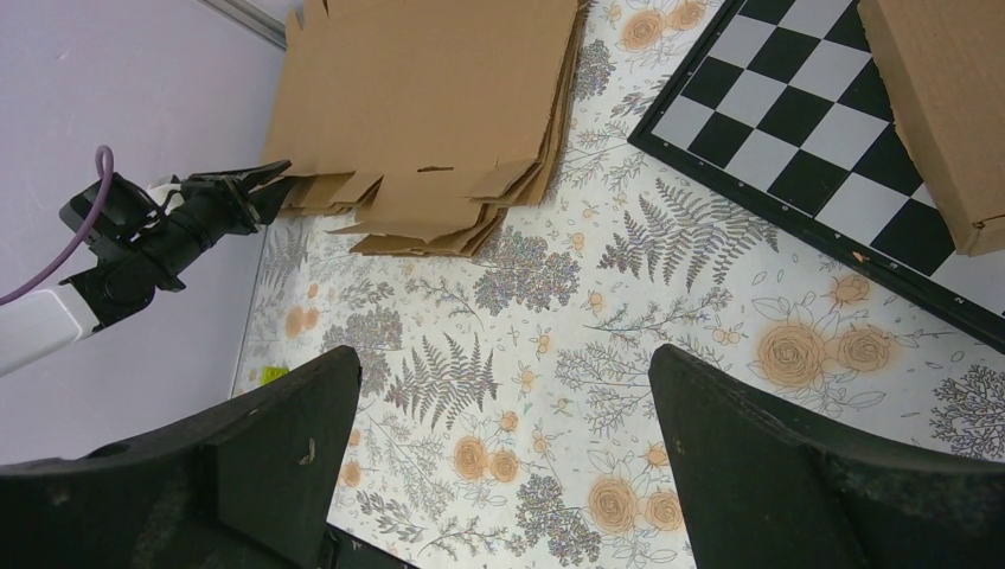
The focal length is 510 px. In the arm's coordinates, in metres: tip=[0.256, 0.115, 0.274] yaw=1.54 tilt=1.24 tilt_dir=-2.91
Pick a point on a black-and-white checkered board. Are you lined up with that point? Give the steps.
Black-and-white checkered board: at (769, 119)
Where the gripper would land if lowered straight down: (739, 399)
Gap right in the image ≈ 0.050 m
Gap up in the image ≈ 0.191 m
Image right, in the arm's axes = (cos(yaw), sin(yaw)) = (cos(1.54), sin(1.54)) = (0.031, 1.000)
Image up, in the arm's axes = (-sin(yaw), cos(yaw)) = (-1.000, 0.031)
Move = gap right × image right + gap up × image up = 0.050 × (0.031, 1.000) + 0.191 × (-1.000, 0.031) = (-0.189, 0.056) m
New position = tip + move = (0.256, 0.115) + (-0.189, 0.056) = (0.067, 0.171) m
Distance to move = √((-0.189)² + 0.056²) = 0.197 m
Lined up (within 0.02 m)? 0.197 ≥ 0.02, so no
